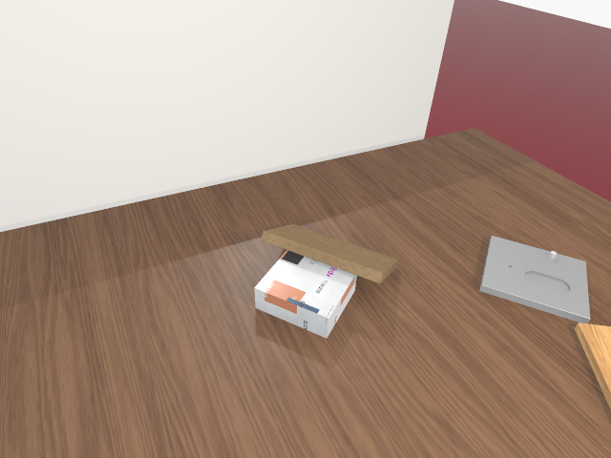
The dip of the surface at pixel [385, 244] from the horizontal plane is 0 degrees.
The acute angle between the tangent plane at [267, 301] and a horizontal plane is 90 degrees.
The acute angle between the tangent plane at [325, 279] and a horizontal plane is 0 degrees.
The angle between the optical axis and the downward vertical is 52 degrees.
